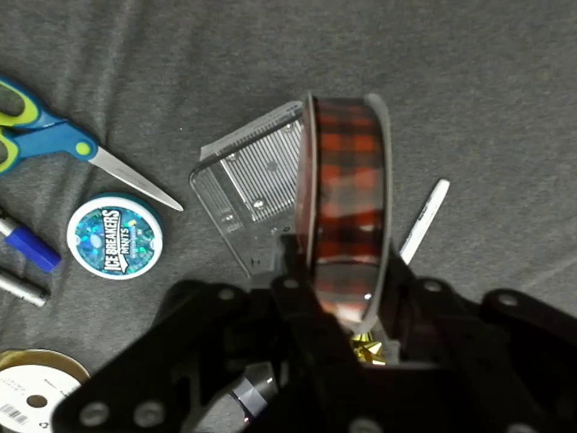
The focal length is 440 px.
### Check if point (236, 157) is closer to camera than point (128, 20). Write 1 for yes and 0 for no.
0

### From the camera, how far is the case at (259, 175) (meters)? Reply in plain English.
The camera is 0.368m from the case at (259, 175).

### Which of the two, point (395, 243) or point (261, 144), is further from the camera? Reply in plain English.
Point (395, 243) is the more distant one.

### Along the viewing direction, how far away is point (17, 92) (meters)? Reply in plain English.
Roughly 0.304m from the viewpoint.

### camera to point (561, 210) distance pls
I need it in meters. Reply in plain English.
Point (561, 210) sits about 0.440m away.

